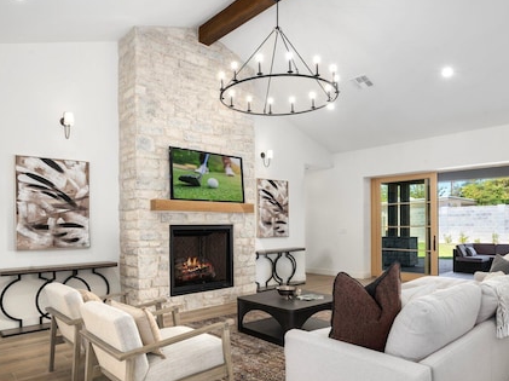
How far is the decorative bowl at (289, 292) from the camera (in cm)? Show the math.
Endpoints: (276, 290), (300, 290)
True span: about 25.5 cm
Span in the image = 300 - 276 = 24 px
Focal length: about 400 px
Distance = focal length * true span / span in the image = 400 * 25.5 / 24 = 425.0 cm
